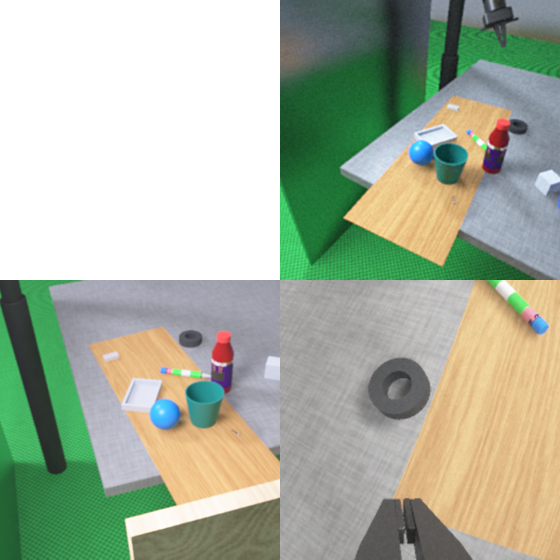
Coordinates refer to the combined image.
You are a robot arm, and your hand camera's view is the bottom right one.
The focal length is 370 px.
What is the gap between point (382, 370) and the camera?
0.386 meters

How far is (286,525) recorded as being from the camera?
377mm

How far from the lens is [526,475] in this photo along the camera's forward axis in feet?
1.104

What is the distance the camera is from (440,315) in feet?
1.349

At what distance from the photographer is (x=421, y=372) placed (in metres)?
0.374

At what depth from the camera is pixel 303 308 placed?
469 mm

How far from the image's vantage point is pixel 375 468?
1.230 feet

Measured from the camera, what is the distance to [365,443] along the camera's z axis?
38.6 cm
